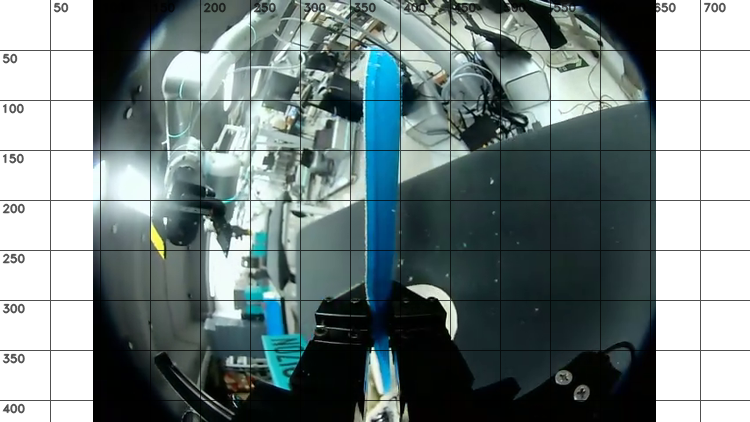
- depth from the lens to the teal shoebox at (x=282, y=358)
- From where the picture was taken, the teal shoebox at (x=282, y=358) is about 0.36 meters away.
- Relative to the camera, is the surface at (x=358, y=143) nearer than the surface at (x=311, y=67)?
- yes
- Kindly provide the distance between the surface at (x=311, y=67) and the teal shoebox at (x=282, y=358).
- A straight line from the surface at (x=311, y=67) to the teal shoebox at (x=282, y=358) would be 4.22 meters long.
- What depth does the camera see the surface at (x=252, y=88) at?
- The surface at (x=252, y=88) has a depth from the camera of 3.49 meters.
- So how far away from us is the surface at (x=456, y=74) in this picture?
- Along the camera's viewing axis, the surface at (x=456, y=74) is 0.60 meters out.
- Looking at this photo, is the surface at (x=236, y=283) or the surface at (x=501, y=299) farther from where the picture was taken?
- When the surface at (x=236, y=283) and the surface at (x=501, y=299) are compared by camera distance, the farther is the surface at (x=236, y=283).
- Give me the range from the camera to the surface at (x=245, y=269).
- The surface at (x=245, y=269) lies at roughly 3.28 meters from the camera.
